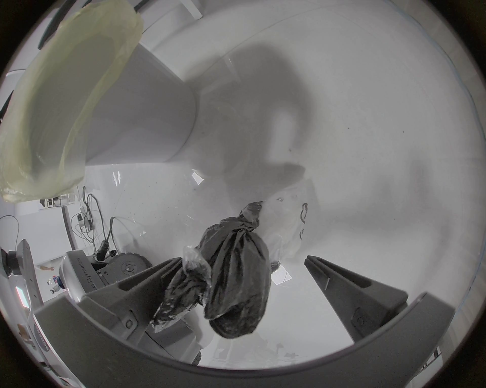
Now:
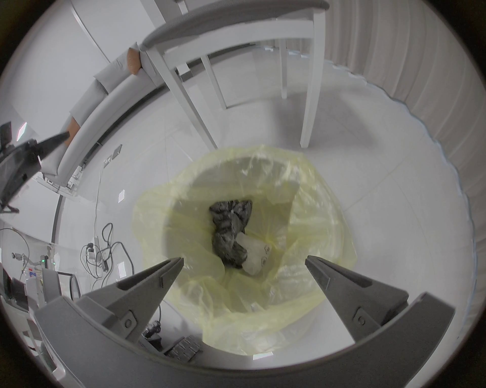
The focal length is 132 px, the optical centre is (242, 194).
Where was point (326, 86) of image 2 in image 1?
out of view
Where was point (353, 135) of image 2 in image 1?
out of view
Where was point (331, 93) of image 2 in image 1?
out of view
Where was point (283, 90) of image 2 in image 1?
out of view
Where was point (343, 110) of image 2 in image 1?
out of view
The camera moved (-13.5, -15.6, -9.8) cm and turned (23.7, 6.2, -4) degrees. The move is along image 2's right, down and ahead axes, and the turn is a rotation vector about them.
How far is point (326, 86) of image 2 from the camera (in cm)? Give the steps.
In image 1: out of view, so can't triangulate
Depth ~ 45.1 cm
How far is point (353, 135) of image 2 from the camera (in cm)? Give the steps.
In image 1: out of view, so can't triangulate
Depth ~ 36.3 cm
